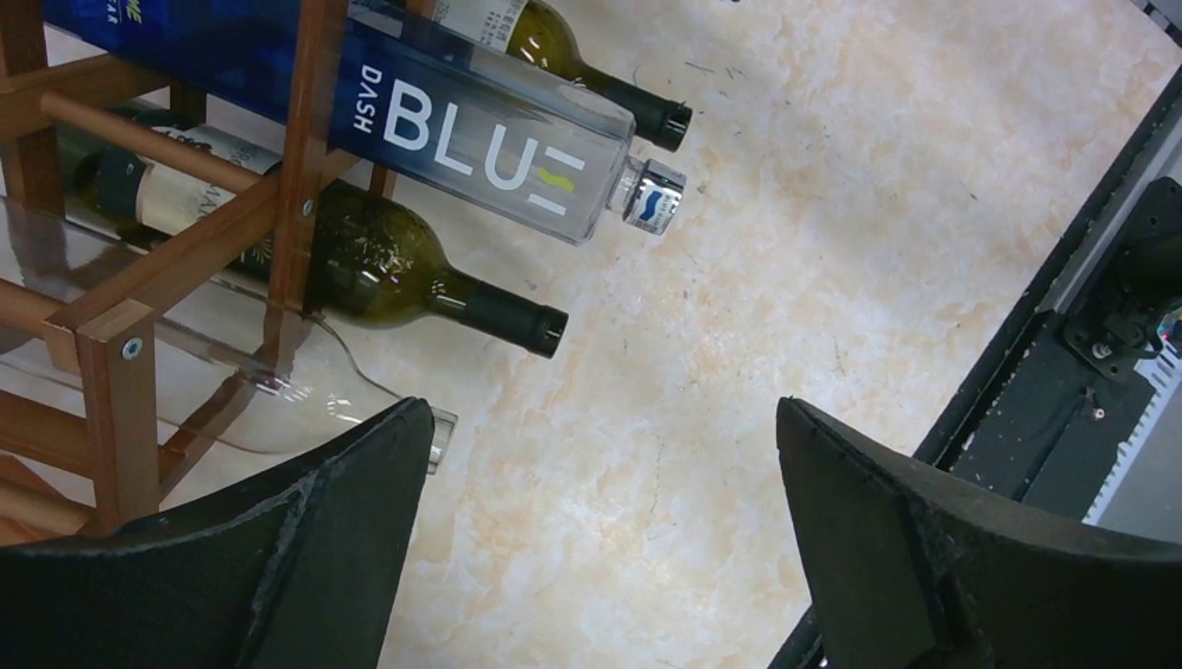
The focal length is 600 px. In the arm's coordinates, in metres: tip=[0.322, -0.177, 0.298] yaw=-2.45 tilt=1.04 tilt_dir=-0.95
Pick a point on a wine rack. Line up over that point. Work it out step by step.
Wine rack: at (116, 404)
Spot straight below the gripper: (552, 429)
Offset right in the image ≈ -0.148 m
Offset up in the image ≈ 0.003 m
Image right, in the arm's axes = (cos(yaw), sin(yaw)) = (cos(-2.45), sin(-2.45)) = (-0.770, -0.638)
Image up, in the arm's axes = (-sin(yaw), cos(yaw)) = (0.638, -0.770)
Move = offset right × image right + offset up × image up = -0.148 × (-0.770, -0.638) + 0.003 × (0.638, -0.770) = (0.116, 0.092) m
Target = tip + move = (0.322, -0.177) + (0.116, 0.092) = (0.438, -0.085) m
Distance to move = √(0.116² + 0.092²) = 0.148 m
Lined up before the move (within 0.02 m)? 0.148 ≥ 0.02, so no
